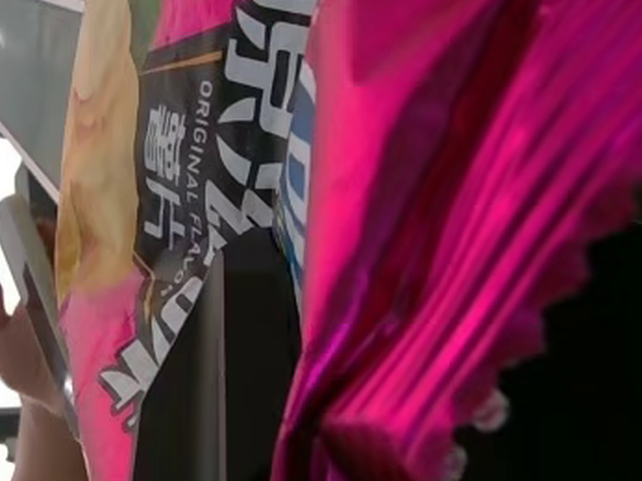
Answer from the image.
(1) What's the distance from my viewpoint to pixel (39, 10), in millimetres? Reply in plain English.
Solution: It's 413 millimeters away.
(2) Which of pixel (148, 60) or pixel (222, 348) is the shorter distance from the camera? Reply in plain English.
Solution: That's pixel (222, 348).
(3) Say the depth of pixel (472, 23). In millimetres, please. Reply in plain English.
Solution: 56 millimeters from the camera.
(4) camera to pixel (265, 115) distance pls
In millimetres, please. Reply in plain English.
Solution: 98 millimeters from the camera.
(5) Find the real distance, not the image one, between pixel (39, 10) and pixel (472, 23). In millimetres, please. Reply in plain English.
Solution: Somewhere around 419 millimeters.
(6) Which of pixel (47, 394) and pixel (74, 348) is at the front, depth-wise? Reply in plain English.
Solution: Closer: pixel (74, 348)
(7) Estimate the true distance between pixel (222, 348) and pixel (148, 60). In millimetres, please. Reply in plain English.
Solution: They're about 69 millimeters apart.
